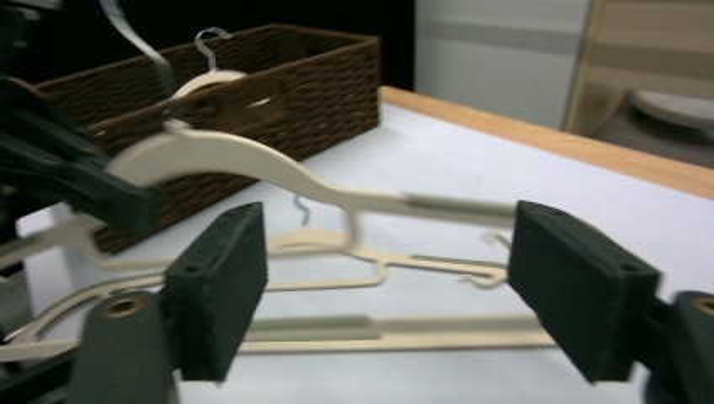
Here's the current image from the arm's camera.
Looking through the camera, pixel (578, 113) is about 136.9 centimeters away.
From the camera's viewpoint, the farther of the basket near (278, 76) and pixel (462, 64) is pixel (462, 64).
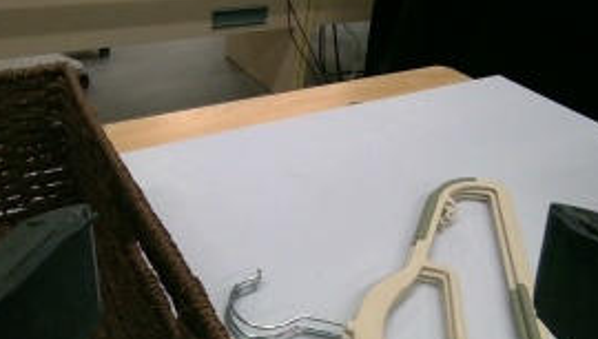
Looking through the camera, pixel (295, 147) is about 50.2 centimeters away.
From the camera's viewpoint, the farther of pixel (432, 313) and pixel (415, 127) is pixel (415, 127).
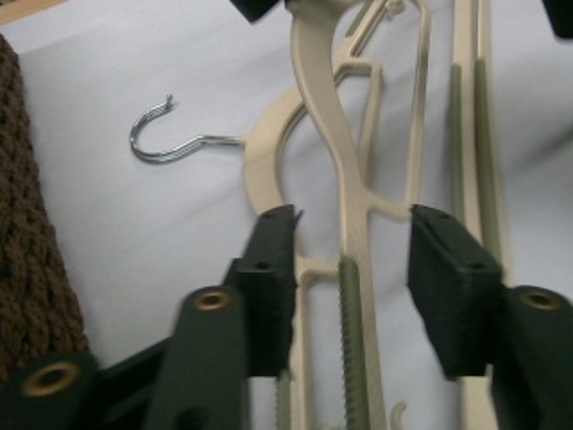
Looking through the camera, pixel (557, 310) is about 6.3 centimeters away.
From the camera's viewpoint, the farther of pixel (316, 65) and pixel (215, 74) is pixel (215, 74).
